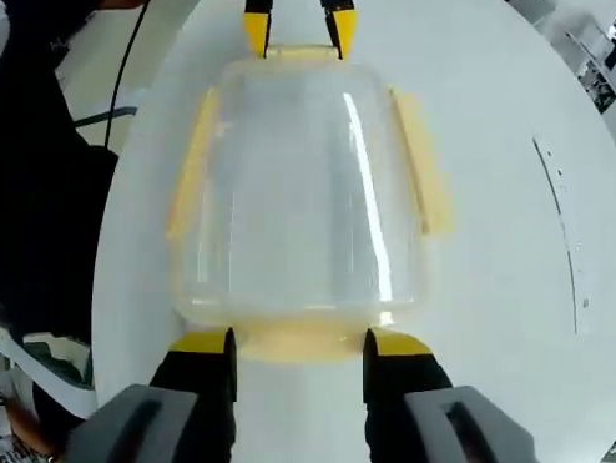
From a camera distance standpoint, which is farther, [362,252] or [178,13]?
[178,13]

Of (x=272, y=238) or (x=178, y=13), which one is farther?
(x=178, y=13)

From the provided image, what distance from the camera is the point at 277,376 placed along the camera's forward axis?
0.188 meters

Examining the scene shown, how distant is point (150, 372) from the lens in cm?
18.1

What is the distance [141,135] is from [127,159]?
0.035m

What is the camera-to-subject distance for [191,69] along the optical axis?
11.52 inches

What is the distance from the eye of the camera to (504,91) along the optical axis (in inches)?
12.24

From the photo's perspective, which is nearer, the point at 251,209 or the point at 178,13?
the point at 251,209

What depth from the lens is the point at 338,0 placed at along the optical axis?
161mm

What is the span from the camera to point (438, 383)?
6.5 centimetres

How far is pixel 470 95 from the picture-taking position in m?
0.296

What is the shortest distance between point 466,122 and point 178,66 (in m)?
0.411

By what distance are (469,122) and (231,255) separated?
32.5 cm

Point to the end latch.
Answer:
(297,338)

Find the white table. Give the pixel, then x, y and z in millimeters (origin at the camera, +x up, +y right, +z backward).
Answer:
(509, 226), at (2, 228, -235)

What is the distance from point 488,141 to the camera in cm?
27.0

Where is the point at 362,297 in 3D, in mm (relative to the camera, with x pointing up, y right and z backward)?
(-51, 42, -197)

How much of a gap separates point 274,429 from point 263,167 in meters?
0.226

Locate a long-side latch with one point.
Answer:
[191, 169]

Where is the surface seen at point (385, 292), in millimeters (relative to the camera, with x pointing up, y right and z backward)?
(-49, 63, -202)
